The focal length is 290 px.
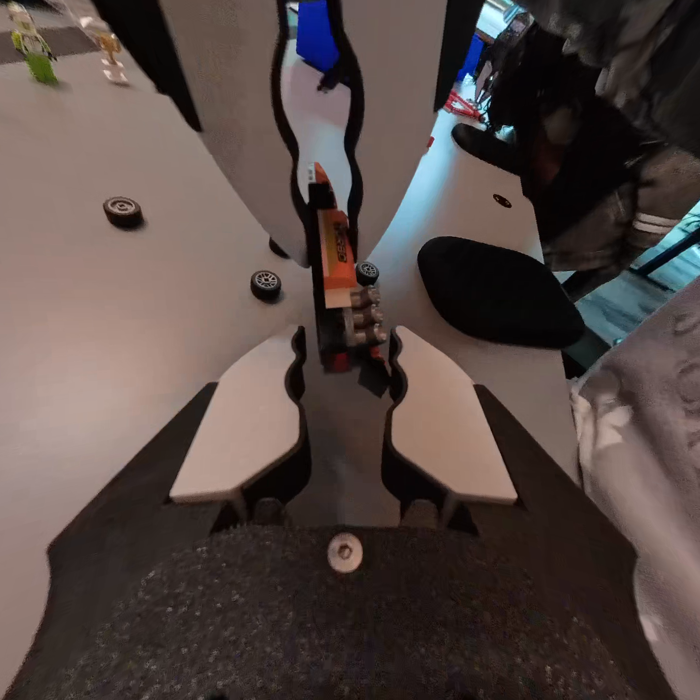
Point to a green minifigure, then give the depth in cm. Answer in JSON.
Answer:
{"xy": [34, 49], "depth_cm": 24.2}

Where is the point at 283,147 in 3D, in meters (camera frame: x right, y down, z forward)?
(-0.020, -0.060, 0.086)

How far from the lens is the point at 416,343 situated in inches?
4.47

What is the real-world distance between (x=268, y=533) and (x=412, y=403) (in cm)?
5.0

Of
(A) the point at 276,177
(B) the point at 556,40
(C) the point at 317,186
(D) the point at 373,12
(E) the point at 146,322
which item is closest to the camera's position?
(D) the point at 373,12

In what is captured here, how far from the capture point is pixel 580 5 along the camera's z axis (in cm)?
18.4

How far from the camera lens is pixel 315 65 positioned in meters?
0.548

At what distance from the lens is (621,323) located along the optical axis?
204.9cm

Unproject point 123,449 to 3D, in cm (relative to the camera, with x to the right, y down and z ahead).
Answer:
(-10.4, 4.6, 13.6)

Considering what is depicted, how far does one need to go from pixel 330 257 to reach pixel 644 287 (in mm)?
3545

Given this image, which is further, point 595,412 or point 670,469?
point 595,412

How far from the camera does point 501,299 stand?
0.274 m

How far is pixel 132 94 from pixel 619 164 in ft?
2.993

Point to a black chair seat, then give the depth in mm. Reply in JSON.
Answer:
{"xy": [492, 291], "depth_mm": 277}

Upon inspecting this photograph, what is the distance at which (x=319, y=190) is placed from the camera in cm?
13.1

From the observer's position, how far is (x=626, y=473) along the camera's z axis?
0.191 meters

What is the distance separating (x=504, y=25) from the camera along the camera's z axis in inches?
63.63

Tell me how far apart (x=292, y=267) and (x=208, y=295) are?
0.070 m

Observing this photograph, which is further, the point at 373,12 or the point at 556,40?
the point at 556,40
